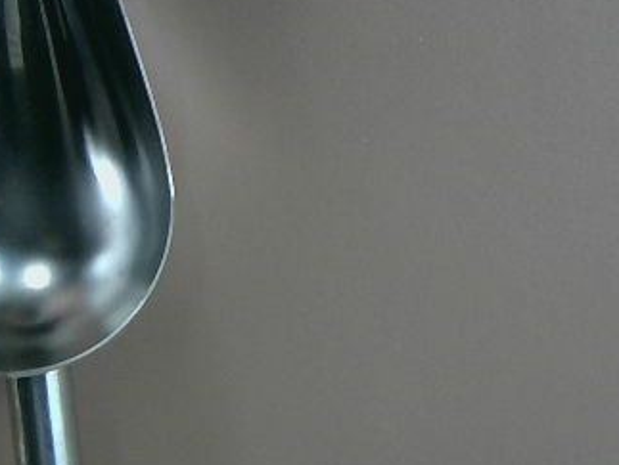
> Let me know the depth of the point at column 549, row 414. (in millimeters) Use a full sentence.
The point at column 549, row 414 is at a depth of 328 millimeters.
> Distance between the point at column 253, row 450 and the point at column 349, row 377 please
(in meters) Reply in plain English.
Straight-line distance, the point at column 253, row 450 to the point at column 349, row 377: 0.044 meters.
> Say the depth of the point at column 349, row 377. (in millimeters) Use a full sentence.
The z-distance from the camera to the point at column 349, row 377 is 326 millimeters.
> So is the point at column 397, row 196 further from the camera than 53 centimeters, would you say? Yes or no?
no
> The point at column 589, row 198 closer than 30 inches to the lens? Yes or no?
yes
